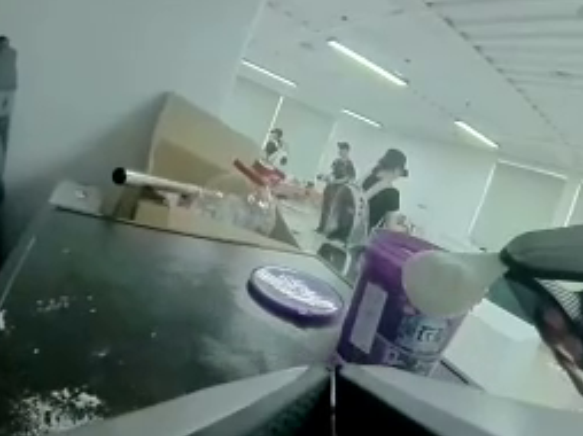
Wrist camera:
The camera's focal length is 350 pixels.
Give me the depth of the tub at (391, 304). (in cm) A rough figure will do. 38 cm.
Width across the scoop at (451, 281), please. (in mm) 36 mm.
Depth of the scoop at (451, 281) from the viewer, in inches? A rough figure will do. 7 in.
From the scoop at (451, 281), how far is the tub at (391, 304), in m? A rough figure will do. 0.21 m.
